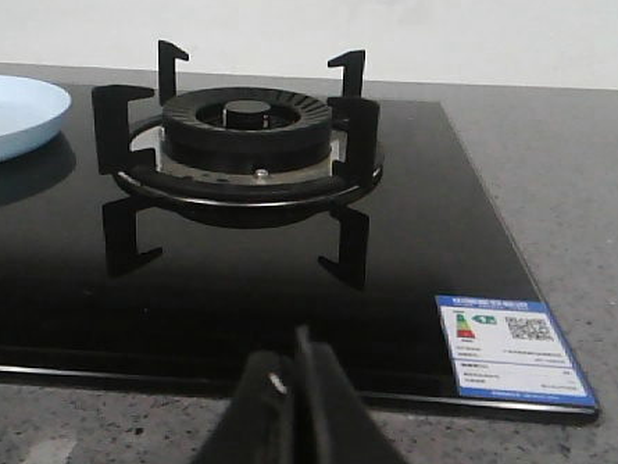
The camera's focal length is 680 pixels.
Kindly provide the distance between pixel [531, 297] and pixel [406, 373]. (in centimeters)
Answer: They're about 8.3 cm apart.
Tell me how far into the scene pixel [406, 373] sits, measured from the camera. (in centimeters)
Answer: Somewhere near 25.2 cm.
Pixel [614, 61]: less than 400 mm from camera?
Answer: no
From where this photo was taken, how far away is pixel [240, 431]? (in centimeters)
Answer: 8.6 cm.
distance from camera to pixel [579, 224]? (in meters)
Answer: The camera is 0.398 m from pixel [579, 224].
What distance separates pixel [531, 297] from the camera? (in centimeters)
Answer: 30.3 cm or so.
